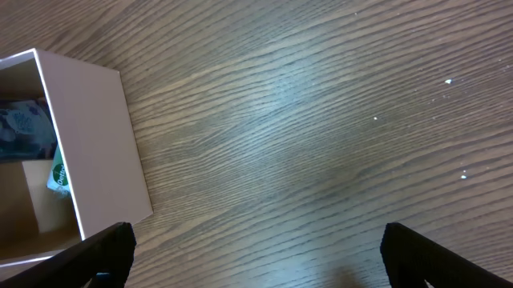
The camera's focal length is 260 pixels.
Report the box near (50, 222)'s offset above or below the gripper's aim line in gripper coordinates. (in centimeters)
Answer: You'd move 18.1 cm down.
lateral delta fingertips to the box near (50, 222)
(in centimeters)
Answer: 28.6 cm to the left, more or less.
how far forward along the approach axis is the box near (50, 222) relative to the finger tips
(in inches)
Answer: 8.2 in or so.
